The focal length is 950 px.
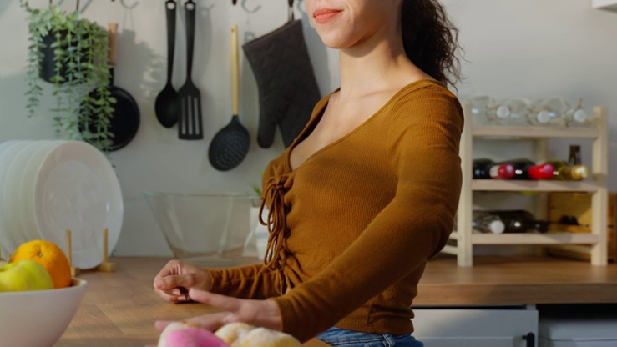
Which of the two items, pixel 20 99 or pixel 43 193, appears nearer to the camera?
pixel 43 193

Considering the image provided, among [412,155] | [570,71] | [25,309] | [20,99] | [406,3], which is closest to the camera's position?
[25,309]

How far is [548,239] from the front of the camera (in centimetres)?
226

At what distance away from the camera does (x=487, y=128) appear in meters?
2.26

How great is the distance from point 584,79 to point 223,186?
1032 millimetres

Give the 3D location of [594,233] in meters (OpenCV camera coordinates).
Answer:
(0.67, 0.14, 2.32)

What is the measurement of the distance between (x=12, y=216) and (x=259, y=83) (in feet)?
2.44

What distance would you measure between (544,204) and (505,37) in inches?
18.0

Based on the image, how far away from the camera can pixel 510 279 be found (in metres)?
2.00

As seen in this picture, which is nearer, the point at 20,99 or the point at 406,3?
the point at 406,3

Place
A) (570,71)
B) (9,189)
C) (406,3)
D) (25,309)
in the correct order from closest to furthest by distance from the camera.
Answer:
(25,309), (406,3), (9,189), (570,71)

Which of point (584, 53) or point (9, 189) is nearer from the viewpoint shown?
point (9, 189)

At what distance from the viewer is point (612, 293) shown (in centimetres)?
200

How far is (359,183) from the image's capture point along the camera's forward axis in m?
1.26

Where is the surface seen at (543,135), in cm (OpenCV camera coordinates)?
(56, -9, 231)

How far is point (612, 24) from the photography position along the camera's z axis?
2.67m

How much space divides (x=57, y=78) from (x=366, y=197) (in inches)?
43.6

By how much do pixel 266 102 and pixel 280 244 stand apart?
1.04 meters

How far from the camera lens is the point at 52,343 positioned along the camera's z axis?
0.85m

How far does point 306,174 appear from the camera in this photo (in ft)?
4.29

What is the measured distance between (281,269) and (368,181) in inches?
7.4

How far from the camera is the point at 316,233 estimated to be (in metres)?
1.28

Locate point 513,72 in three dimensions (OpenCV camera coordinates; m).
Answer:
(0.54, -0.27, 2.58)
